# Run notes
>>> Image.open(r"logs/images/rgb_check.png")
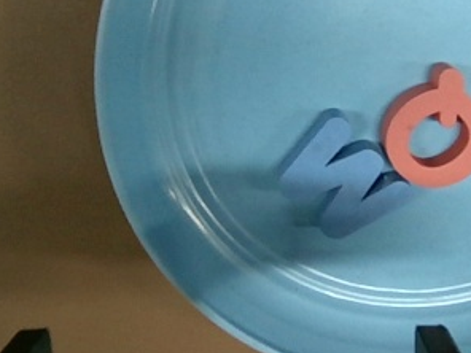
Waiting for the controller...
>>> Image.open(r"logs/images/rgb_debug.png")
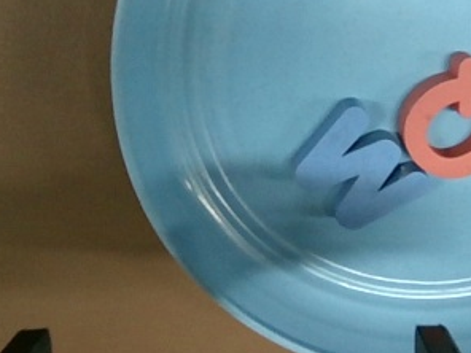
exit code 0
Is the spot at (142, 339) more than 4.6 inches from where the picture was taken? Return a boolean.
True
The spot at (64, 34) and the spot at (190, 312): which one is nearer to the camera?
The spot at (64, 34)
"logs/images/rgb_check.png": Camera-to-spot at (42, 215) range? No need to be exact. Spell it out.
Eight inches
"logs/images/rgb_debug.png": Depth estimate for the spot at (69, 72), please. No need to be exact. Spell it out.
Seven inches
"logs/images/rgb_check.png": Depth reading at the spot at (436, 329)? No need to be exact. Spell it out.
Six inches
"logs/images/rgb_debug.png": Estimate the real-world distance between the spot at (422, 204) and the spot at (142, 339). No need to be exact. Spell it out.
Four inches
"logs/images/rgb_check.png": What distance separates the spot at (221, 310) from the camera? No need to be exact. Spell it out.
Eight inches
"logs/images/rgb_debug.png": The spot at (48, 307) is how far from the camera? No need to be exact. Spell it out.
Nine inches
